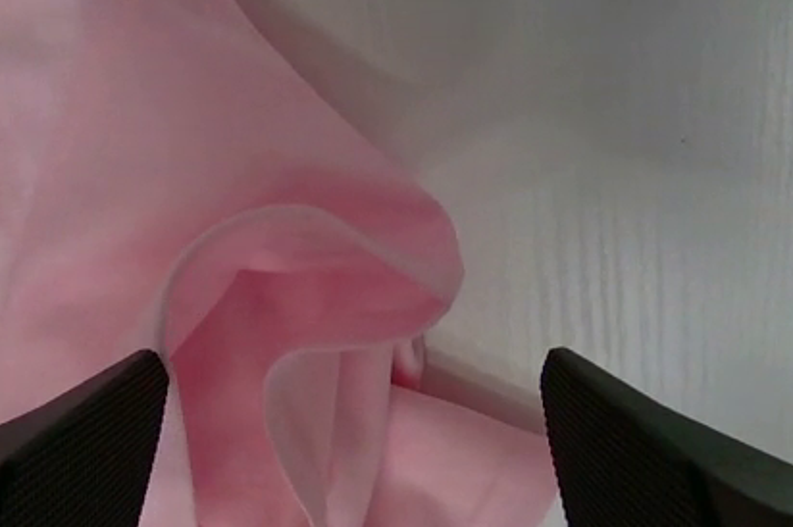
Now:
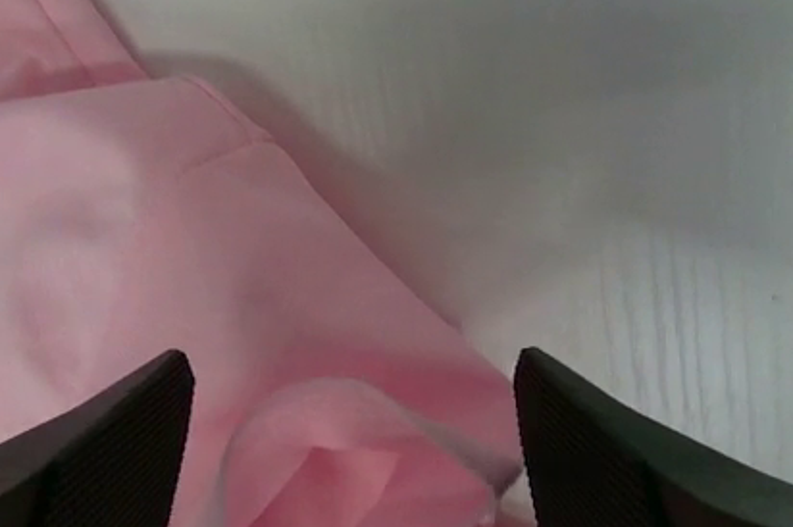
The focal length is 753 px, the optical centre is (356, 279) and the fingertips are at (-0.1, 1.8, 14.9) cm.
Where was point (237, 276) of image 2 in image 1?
[182, 100]
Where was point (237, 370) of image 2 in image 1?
[179, 190]
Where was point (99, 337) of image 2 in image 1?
[41, 163]
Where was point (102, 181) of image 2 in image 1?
[42, 7]
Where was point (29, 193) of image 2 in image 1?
out of view
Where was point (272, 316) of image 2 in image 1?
[218, 140]
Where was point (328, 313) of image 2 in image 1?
[271, 138]
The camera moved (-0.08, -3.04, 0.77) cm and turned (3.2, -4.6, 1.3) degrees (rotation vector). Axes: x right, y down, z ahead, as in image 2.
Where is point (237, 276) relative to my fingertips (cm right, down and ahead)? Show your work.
In image 1: (182, 100)
Lens distortion: small
With the camera's turn undone = (182, 100) rotated by (-3.2, 4.6, -1.3) degrees = (243, 149)
Parallax in y = 149 − 276 = -127 px
Pixels from centre = 149 − 279 = -130 px
Depth = (focal length × move down − pixels from centre × move ahead) ÷ parallax = (753 × (-3.04) − (-130) × 0.77) ÷ (-127) = (-2289.12 − (-100.1)) ÷ (-127) = -2189.02 ÷ (-127) = 17.2 cm
Right of the camera = (x − centre x) × depth ÷ focal length = (237 − 356) × 17.2 ÷ 753 = -2.7 cm
Down from the camera = (y − centre y) × depth ÷ focal length = (276 − 279) × 17.2 ÷ 753 = -0.1 cm
Offset = (right, down, depth) − fingertips = (-2.7, -0.1, 17.2) − (-0.1, 1.8, 14.9) = (-2.6, -1.9, 2.3) cm
Would the fingertips close on that exact spot? no
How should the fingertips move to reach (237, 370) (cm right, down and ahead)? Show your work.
In image 1: (179, 190)
Lens distortion: small
With the camera's turn undone = (179, 190) rotated by (-3.2, 4.6, -1.3) degrees = (241, 237)
Parallax in y = 237 − 370 = -133 px
Pixels from centre = 237 − 279 = -42 px
Depth = (focal length × move down − pixels from centre × move ahead) ÷ parallax = (753 × (-3.04) − (-42) × 0.77) ÷ (-133) = (-2289.12 − (-32.34)) ÷ (-133) = -2256.78 ÷ (-133) = 17.0 cm
Right of the camera = (x − centre x) × depth ÷ focal length = (237 − 356) × 17.0 ÷ 753 = -2.7 cm
Down from the camera = (y − centre y) × depth ÷ focal length = (370 − 279) × 17.0 ÷ 753 = 2.1 cm
Offset = (right, down, depth) − fingertips = (-2.7, 2.1, 17.0) − (-0.1, 1.8, 14.9) = (-2.6, 0.3, 2.1) cm
Would the fingertips close on that exact spot? maybe
